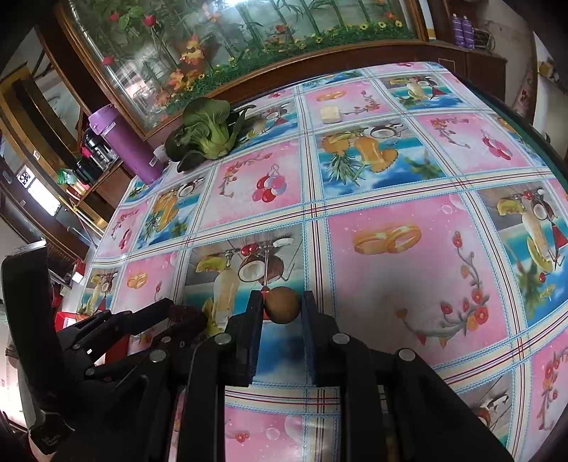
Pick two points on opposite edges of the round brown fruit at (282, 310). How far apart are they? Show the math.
Actual span ≈ 2.1 cm
Edges: (280, 286), (284, 324)
Span in pixels = √((284 − 280)² + (324 − 286)²) = 38 px
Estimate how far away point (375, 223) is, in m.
0.161
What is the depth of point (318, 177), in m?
0.213
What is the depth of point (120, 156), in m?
0.357
